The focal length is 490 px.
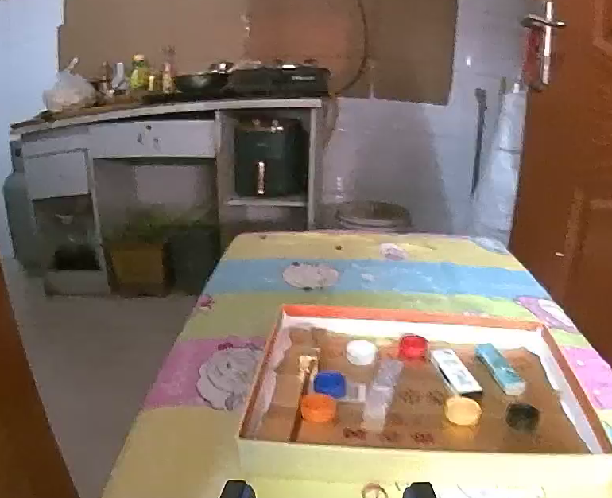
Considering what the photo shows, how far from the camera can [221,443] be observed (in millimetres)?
375

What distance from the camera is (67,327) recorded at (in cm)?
171.0

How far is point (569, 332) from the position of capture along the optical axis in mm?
557

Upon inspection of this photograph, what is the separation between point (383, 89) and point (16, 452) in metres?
2.04

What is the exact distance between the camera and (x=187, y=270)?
1.89 m

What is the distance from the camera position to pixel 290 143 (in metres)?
1.78

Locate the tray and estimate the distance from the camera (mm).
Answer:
(420, 453), 317 mm

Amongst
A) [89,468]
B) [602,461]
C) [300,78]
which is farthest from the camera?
[300,78]

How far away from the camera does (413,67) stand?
1992mm

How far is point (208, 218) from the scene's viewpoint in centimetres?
192.8

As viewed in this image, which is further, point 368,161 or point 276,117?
point 368,161

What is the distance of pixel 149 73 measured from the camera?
2085 mm

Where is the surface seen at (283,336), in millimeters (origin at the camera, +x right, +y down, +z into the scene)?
(-24, 93, 521)

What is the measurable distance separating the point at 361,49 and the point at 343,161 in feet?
1.68

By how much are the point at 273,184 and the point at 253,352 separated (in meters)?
1.34

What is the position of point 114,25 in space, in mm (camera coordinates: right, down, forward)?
(-895, -1108, 2041)

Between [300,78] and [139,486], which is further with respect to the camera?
[300,78]

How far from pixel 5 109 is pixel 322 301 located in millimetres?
2444
